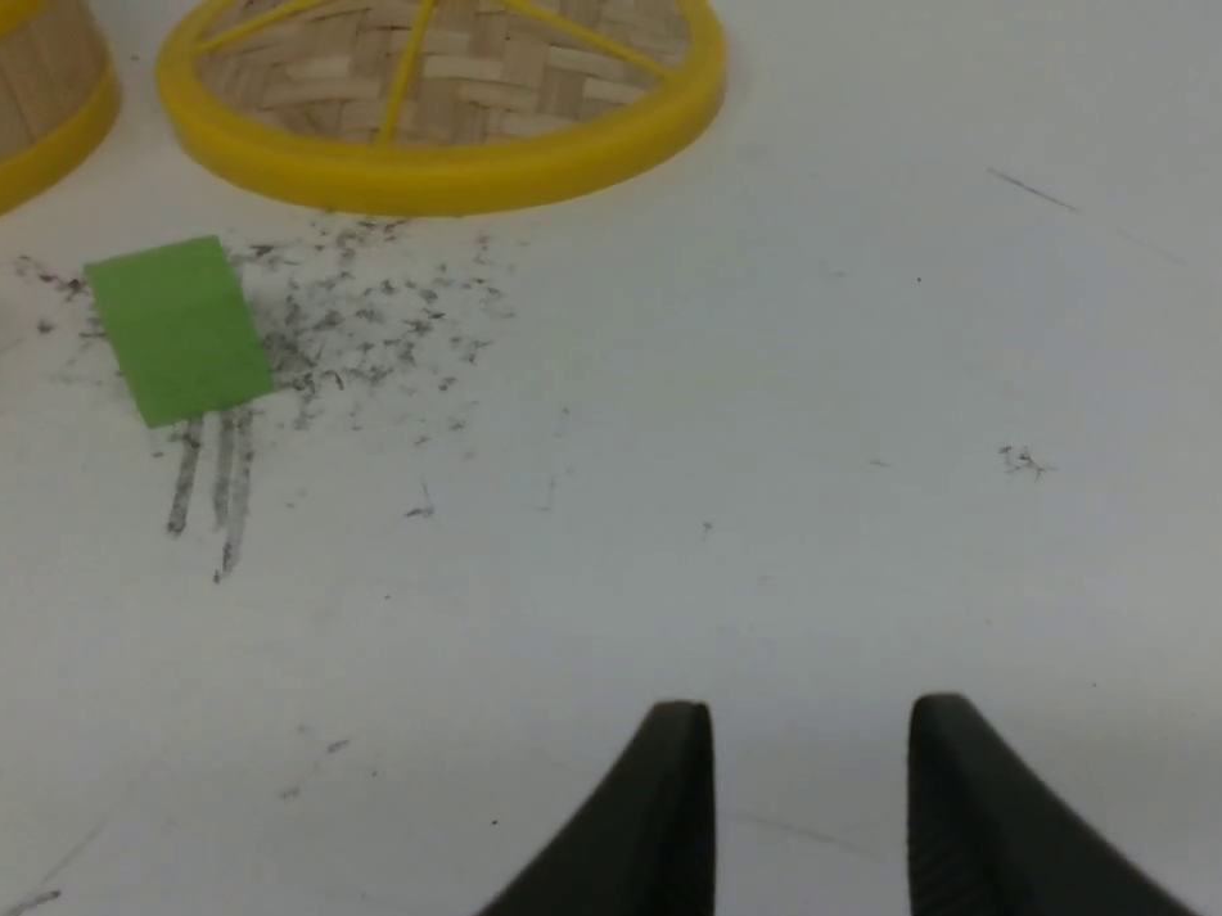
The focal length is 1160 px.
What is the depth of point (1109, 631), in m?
0.287
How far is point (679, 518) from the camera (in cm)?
30.9
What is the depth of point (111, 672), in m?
0.265
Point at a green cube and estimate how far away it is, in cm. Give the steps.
Pixel: (174, 310)
Edges: (150, 249), (211, 410)
Apparent size = √((211 - 150)² + (410 - 249)²) = 172 px
Actual size ≈ 4.7 cm
Distance = focal length · actual size / apparent size = 1160 · 4.7 / 172 = 31.7 cm
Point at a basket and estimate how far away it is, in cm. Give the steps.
Pixel: (391, 107)
Edges: (166, 107), (717, 107)
Apparent size = 717 - 166 = 551 px
Actual size ≈ 20.7 cm
Distance = focal length · actual size / apparent size = 1160 · 20.7 / 551 = 43.6 cm
